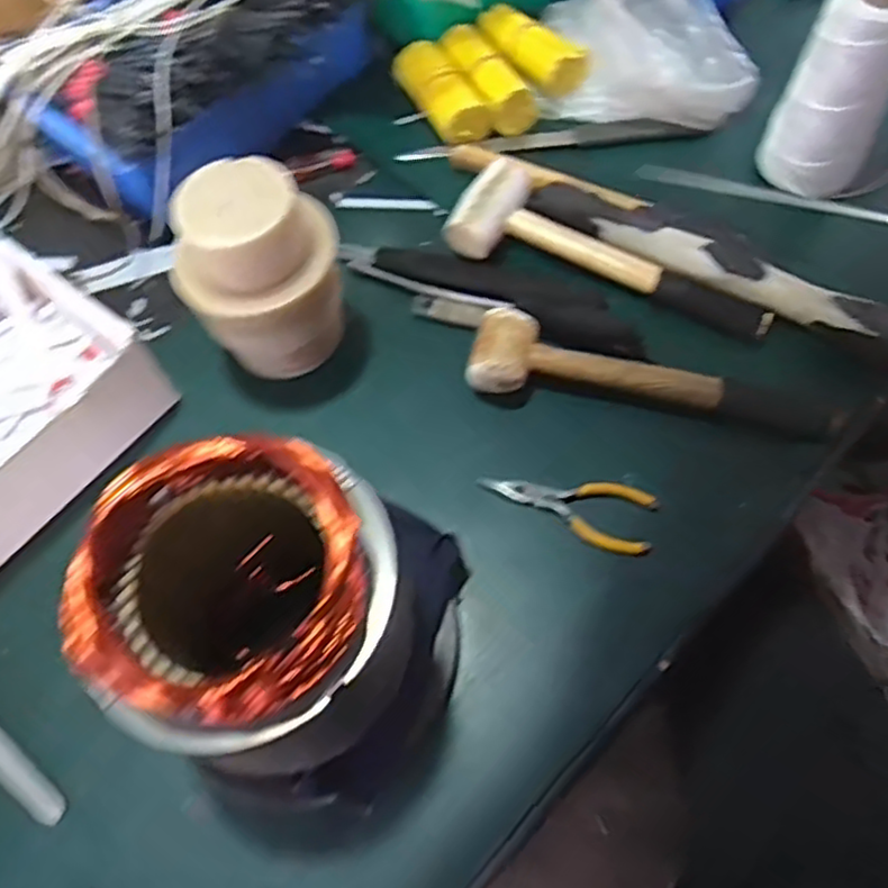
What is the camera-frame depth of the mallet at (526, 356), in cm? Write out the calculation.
Opposite edges: (467, 358), (847, 412)
Real size across the line of sight ≈ 28.3 cm
Size in the image = √((847 - 467)² + (412 - 358)²) = 384 px
Focal length ≈ 770 px
Distance from the camera = focal length × real size / size in the image = 770 × 28.3 / 384 = 56.7 cm
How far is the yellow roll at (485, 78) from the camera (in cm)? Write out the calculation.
Opposite edges: (457, 25), (526, 131)
Real size across the line of sight ≈ 11.8 cm
Size in the image = √((526 - 457)² + (131 - 25)²) = 126 px
Distance from the camera = focal length × real size / size in the image = 770 × 11.8 / 126 = 72.1 cm
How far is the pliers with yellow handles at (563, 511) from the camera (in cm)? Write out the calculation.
Opposite edges: (478, 481), (651, 547)
Real size across the line of sight ≈ 13.0 cm
Size in the image = √((651 - 478)² + (547 - 481)²) = 185 px
Distance from the camera = focal length × real size / size in the image = 770 × 13.0 / 185 = 54.1 cm
